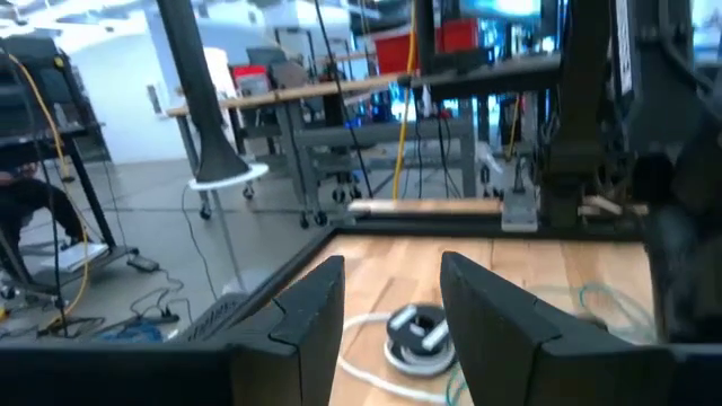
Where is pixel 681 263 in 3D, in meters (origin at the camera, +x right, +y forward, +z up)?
(0.172, 0.196, -0.031)

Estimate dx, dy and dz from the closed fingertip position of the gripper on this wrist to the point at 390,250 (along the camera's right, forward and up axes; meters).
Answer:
(0.033, 0.469, -0.051)

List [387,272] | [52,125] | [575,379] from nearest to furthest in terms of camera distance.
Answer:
[575,379] < [387,272] < [52,125]

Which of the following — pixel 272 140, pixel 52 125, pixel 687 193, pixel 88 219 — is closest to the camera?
pixel 687 193

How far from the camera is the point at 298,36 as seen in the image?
15.733 feet

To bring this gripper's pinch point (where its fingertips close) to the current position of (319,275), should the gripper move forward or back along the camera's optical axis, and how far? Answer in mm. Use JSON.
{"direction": "back", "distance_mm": 23}

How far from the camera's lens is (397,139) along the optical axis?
7.139ft

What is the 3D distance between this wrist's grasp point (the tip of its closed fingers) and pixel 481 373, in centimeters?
3.9

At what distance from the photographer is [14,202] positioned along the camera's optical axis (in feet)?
6.91

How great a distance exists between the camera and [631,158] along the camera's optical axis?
0.807 feet

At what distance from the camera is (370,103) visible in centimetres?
253.6

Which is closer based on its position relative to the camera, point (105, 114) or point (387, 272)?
point (387, 272)

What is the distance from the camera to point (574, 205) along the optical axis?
51.3cm

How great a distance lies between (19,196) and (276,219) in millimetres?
1581

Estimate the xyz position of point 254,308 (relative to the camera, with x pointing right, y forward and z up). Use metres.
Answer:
(-0.139, 0.463, -0.129)

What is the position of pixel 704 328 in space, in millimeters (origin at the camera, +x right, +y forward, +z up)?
(161, 172, -58)

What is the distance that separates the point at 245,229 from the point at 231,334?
293.7cm

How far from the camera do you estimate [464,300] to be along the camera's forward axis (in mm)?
86

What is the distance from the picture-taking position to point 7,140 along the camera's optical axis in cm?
187.6

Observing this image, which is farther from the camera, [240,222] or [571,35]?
[240,222]

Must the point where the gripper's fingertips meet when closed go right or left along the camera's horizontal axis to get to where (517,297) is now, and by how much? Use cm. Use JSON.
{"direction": "right", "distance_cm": 2.1}

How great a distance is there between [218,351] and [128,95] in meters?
6.07

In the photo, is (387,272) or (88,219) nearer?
(387,272)

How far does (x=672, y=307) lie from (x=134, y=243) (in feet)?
10.90

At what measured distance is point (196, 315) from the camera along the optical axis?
70.74 inches

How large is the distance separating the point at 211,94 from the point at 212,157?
0.29m

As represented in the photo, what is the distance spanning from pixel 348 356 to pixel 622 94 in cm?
33.2
